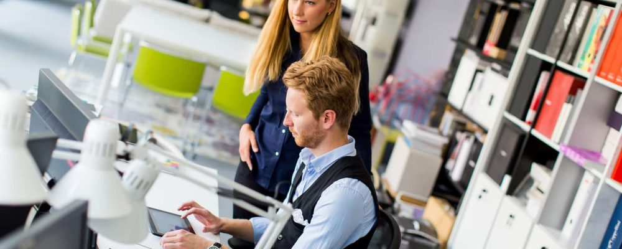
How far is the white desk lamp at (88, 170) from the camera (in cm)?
96.1
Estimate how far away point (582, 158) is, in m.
2.953
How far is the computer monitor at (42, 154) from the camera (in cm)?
117.7
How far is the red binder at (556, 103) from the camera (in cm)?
329.7
